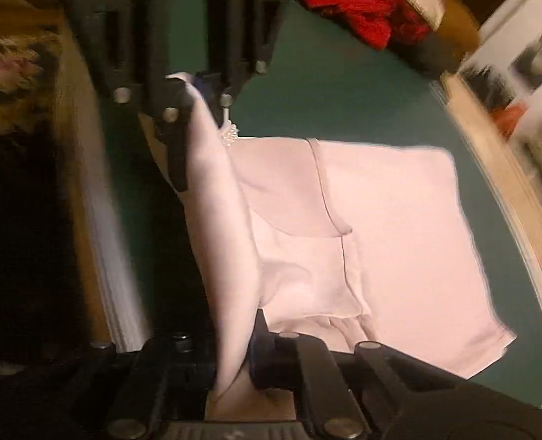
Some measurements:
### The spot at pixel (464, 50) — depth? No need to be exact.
It's roughly 147 centimetres from the lens.

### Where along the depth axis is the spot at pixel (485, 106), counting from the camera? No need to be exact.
I'd estimate 188 centimetres.

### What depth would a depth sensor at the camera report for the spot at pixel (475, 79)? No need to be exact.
Maybe 191 centimetres.

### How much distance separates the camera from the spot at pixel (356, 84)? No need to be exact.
Roughly 46 centimetres.

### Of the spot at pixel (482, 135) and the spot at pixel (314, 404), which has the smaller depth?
The spot at pixel (314, 404) is in front.

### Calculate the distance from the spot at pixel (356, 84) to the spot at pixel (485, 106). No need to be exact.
192 centimetres

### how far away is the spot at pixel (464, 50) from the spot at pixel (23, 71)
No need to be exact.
178 centimetres

